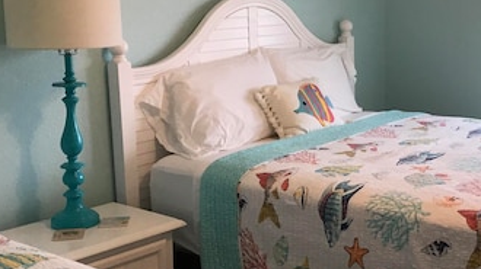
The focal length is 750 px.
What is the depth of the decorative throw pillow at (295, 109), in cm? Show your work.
Edge pixels: (265, 117), (327, 98)
Actual size ≈ 29.3 cm
Apparent size = √((327 − 265)² + (117 − 98)²) = 65 px
Distance = focal length × actual size / apparent size = 750 × 29.3 / 65 = 338.1 cm
